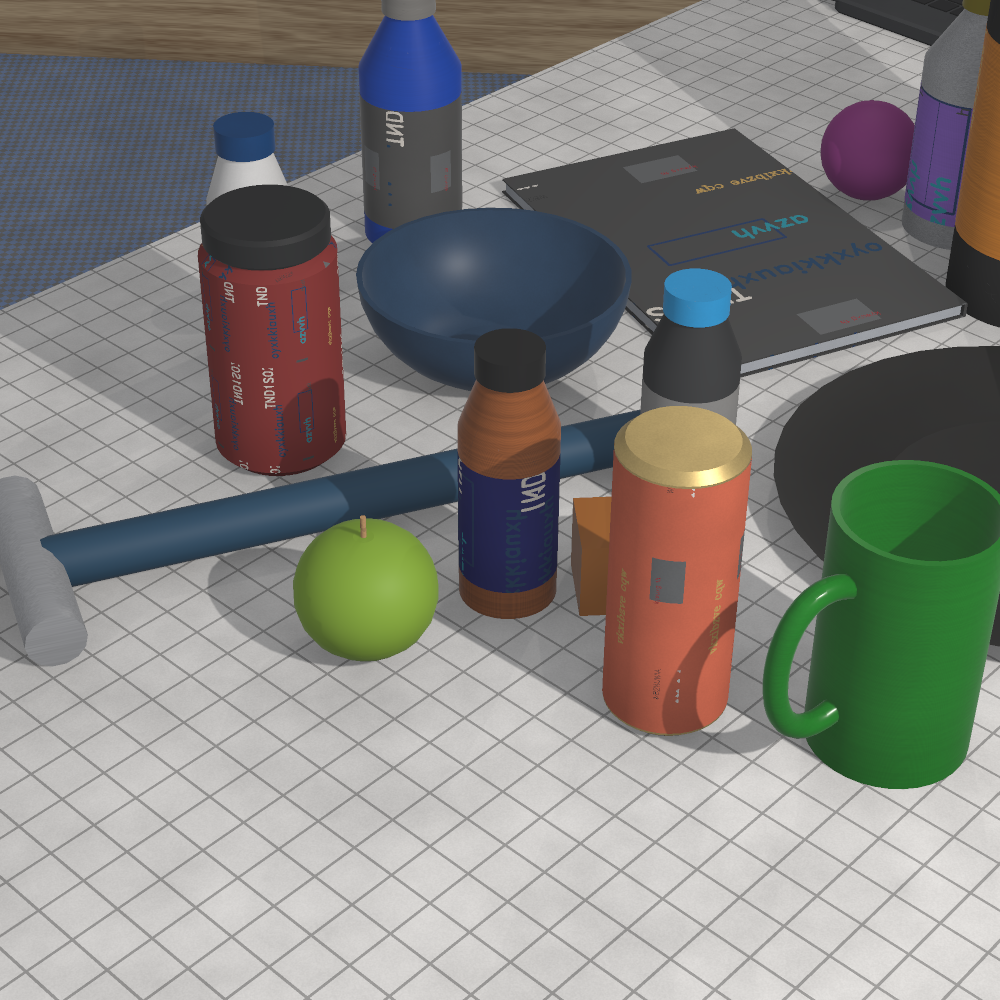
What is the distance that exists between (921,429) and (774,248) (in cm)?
18.8

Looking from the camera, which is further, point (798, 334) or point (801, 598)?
point (798, 334)

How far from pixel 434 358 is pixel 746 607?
0.209m

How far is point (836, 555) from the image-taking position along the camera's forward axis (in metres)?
0.751

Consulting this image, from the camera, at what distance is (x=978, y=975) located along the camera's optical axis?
714 millimetres

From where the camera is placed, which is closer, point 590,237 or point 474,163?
point 590,237

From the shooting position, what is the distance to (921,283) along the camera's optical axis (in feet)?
3.616

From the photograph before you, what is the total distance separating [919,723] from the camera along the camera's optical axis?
0.771 meters

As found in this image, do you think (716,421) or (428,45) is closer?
(716,421)

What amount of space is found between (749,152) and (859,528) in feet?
1.640

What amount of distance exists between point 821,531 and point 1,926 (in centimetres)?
40.3

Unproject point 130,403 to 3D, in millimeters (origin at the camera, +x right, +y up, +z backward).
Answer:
(-191, 50, -1016)

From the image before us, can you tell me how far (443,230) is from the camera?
1.076m

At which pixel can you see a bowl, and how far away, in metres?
[492,288], 1.085 metres

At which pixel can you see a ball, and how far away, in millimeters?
(868, 150), 1162 millimeters

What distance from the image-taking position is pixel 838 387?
3.291 feet

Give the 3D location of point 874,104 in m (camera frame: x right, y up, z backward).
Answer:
(0.223, 0.236, -1.173)

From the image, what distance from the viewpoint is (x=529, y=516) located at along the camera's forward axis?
2.772 ft

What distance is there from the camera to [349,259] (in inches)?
44.86
